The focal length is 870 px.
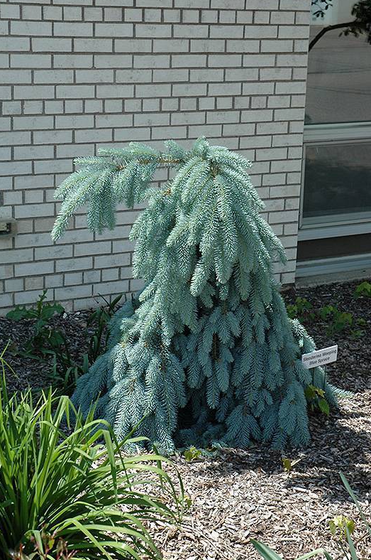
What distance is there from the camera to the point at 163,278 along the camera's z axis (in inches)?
168

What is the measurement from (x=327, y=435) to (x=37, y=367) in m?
1.85

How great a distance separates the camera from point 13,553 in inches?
120

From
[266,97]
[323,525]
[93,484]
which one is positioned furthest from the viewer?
[266,97]

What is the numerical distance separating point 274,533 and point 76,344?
8.20 ft

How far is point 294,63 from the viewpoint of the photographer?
7002 mm

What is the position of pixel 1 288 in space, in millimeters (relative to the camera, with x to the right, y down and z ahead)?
(-1328, 64, 6266)

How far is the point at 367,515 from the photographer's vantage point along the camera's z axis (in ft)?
12.9

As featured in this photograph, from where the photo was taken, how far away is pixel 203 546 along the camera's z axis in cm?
360

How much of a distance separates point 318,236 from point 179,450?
3.97 m

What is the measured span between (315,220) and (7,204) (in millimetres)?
3046

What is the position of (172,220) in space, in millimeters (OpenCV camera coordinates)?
(-64, -297, 4340)

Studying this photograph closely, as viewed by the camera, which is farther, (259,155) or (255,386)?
(259,155)

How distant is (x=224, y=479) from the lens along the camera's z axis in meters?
4.14

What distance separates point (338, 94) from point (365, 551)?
5048mm

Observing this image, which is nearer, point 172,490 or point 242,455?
point 172,490

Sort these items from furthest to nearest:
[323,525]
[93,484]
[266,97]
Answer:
[266,97]
[323,525]
[93,484]

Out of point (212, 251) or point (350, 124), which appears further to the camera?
point (350, 124)

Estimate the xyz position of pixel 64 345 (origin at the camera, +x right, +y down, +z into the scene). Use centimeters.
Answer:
(-80, 43, 573)

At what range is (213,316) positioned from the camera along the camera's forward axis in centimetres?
435

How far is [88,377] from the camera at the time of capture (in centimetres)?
471

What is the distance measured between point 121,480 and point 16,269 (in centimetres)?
327

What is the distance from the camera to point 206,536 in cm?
366
